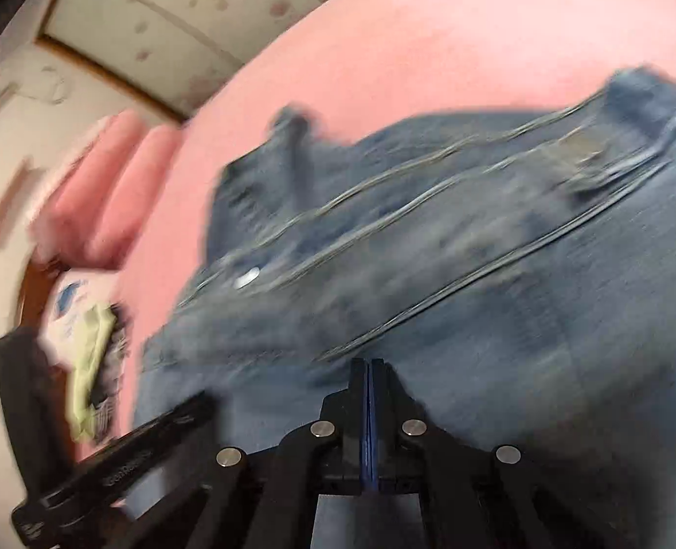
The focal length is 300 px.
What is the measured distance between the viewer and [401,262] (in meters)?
0.122

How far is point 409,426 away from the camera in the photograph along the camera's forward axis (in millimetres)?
76

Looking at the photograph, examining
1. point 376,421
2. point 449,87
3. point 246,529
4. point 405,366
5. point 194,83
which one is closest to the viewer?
point 246,529

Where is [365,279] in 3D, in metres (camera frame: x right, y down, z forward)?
(0.012, 0.002, 0.126)

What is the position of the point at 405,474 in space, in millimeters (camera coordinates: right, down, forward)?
(16, 51, 62)

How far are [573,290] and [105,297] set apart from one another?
121.9cm

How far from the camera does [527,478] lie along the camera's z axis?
1.93 inches

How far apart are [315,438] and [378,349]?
0.182 ft

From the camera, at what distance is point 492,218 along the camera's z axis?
106mm

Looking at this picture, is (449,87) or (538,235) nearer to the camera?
(538,235)

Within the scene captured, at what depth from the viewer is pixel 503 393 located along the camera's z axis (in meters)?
0.086

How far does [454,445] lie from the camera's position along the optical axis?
0.066 metres

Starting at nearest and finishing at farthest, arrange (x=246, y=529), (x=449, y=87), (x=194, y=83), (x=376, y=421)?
(x=246, y=529) < (x=376, y=421) < (x=449, y=87) < (x=194, y=83)

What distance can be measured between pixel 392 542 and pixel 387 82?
310 mm

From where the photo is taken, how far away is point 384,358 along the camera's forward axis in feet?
0.401

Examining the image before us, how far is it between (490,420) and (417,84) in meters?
0.227

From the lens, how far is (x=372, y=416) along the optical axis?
87mm

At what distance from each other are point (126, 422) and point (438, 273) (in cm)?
53.9

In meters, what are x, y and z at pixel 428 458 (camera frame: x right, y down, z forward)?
(0.022, 0.046, 0.063)

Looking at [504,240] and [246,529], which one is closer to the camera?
[246,529]

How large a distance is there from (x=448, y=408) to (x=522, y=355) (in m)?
0.033

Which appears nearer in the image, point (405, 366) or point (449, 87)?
point (405, 366)

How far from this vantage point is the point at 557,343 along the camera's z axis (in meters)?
0.080
